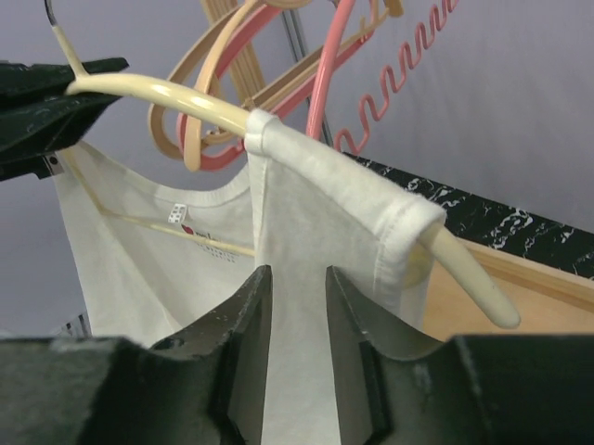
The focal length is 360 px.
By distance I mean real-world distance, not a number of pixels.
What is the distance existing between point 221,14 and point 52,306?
27.82 inches

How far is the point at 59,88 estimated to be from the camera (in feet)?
0.687

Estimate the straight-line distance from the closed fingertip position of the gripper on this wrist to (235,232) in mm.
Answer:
96

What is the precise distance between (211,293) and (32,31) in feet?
2.033

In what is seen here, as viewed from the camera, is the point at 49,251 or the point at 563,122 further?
the point at 49,251

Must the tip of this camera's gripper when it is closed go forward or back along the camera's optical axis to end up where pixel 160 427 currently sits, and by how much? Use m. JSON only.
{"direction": "back", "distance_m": 0.116}

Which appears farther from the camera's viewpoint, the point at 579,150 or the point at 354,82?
the point at 354,82

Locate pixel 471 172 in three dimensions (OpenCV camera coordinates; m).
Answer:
(0.348, -0.109, 0.733)

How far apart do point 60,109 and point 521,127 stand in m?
0.641

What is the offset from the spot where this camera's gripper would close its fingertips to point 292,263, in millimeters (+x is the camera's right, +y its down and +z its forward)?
(-2, -3, 9)

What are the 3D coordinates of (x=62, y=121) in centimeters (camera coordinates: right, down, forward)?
(-14.4, -6.3, 21.7)

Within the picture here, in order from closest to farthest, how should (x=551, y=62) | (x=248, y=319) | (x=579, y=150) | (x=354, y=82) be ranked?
(x=248, y=319), (x=551, y=62), (x=579, y=150), (x=354, y=82)

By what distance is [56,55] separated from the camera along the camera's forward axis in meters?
0.633

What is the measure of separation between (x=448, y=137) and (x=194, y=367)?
0.772m

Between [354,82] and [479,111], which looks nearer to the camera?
[479,111]

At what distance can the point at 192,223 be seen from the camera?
24.9cm

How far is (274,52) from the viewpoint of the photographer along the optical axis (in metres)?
0.867

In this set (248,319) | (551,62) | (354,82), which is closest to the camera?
(248,319)

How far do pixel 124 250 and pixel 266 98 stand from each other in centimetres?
27.3

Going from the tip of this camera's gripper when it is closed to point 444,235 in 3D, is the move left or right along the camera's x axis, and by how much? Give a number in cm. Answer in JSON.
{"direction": "right", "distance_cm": 5.0}

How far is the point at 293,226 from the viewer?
0.496ft

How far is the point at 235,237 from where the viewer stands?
23.9 cm

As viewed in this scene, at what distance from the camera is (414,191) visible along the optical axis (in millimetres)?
822

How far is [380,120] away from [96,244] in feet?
2.312

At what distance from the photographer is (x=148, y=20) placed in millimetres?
694

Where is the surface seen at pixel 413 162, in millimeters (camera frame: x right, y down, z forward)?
(264, -149, 849)

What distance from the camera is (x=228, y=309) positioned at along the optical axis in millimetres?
97
